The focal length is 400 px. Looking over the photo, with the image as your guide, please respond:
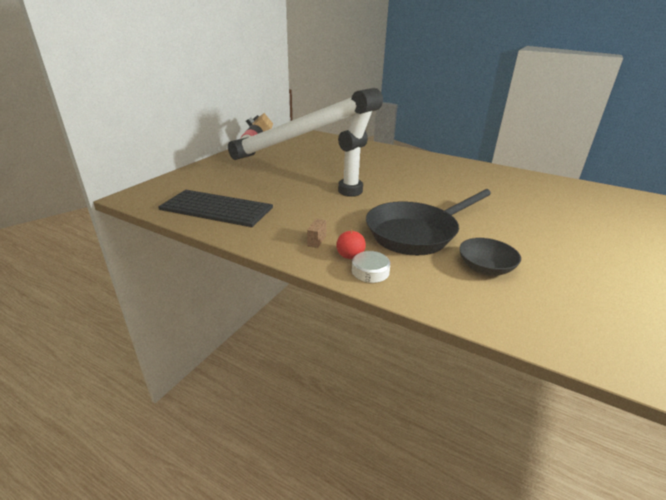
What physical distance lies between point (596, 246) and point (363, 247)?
2.041 ft

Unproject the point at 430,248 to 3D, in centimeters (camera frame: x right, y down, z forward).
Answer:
(23.5, -0.3, 96.9)

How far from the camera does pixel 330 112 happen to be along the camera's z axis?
45.12 inches

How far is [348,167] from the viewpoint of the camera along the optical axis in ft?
4.067

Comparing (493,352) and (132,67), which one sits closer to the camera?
(493,352)

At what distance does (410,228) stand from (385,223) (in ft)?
0.223

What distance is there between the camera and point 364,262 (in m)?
0.896

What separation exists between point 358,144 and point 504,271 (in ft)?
1.851

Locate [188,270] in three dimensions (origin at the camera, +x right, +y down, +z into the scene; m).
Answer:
(-0.587, 0.083, 1.641)

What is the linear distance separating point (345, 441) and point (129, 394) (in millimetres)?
941

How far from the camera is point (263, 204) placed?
3.859ft

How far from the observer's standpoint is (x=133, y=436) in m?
1.562

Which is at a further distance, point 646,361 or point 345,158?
point 345,158

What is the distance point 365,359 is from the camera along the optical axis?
1.919m

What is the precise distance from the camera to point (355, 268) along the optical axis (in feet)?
2.919

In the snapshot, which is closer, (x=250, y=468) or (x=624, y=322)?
(x=624, y=322)

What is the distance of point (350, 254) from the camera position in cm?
93.9
